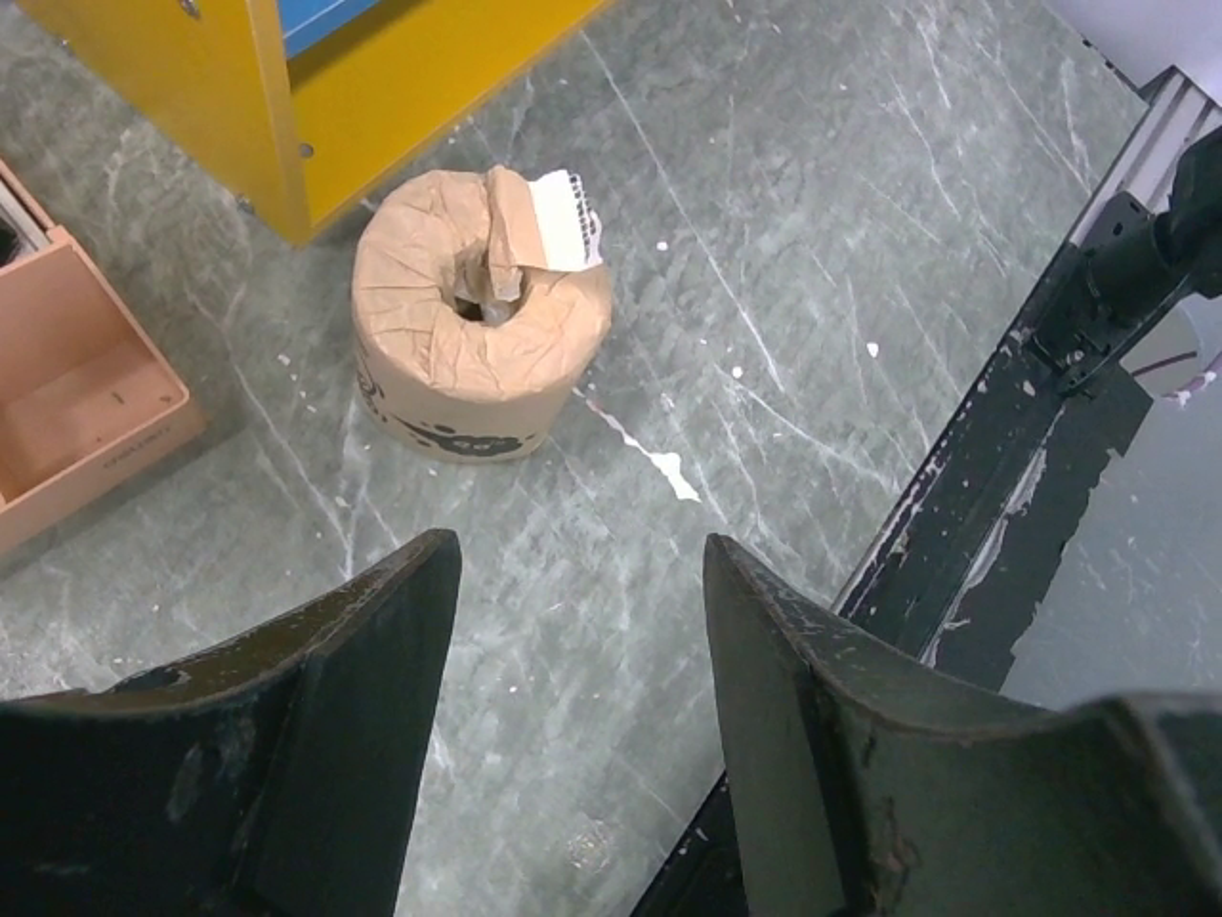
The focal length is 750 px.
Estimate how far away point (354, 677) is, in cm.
9.4
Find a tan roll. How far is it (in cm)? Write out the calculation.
Pixel: (464, 390)
Edges: (360, 247), (577, 378)
Span in the image = sqrt((577 - 360)**2 + (378 - 247)**2) = 253 px
Physical span ~ 10.4 cm
Depth = focal length * physical span / span in the image = 750 * 10.4 / 253 = 30.8 cm
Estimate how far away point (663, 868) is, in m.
0.383
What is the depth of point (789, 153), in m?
0.532
